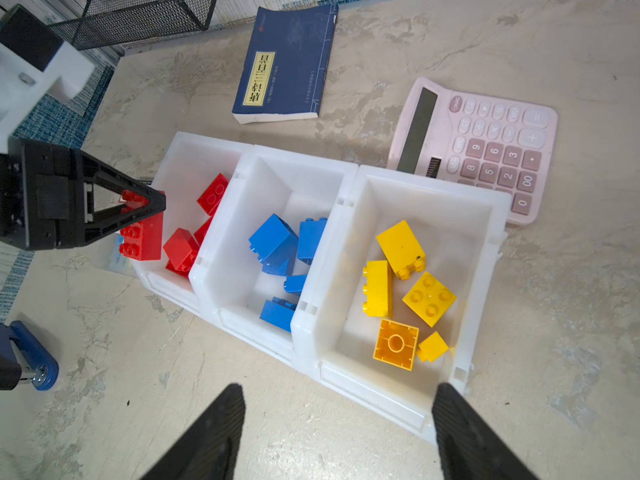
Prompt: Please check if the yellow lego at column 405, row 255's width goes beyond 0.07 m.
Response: no

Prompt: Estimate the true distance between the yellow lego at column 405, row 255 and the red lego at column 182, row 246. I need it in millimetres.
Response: approximately 259 mm

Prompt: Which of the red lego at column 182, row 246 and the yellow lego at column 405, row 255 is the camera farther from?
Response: the red lego

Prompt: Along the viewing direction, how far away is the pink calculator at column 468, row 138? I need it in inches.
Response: approximately 11.1 in

